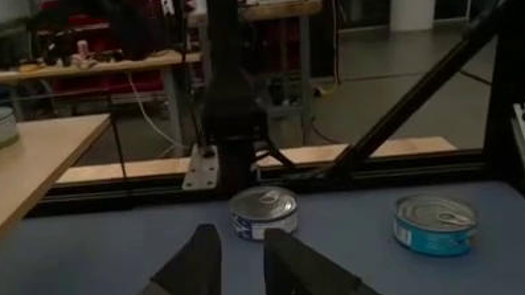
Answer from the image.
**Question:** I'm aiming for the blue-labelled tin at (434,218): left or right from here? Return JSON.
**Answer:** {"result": "right"}

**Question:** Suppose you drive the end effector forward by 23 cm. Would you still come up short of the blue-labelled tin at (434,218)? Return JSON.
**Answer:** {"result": true}

